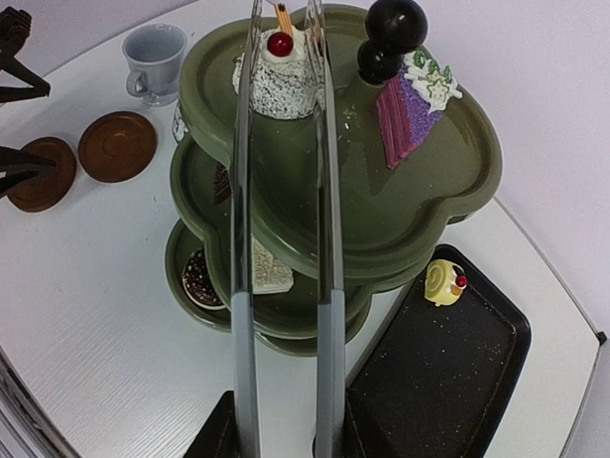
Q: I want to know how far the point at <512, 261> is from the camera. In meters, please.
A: 0.519 m.
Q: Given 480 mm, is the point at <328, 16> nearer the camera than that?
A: Yes.
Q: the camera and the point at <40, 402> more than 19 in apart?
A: No.
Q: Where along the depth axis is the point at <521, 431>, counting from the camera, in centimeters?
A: 40.9 cm.
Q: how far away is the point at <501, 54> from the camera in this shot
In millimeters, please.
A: 410 mm.
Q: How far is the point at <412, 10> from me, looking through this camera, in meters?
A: 0.123 m.
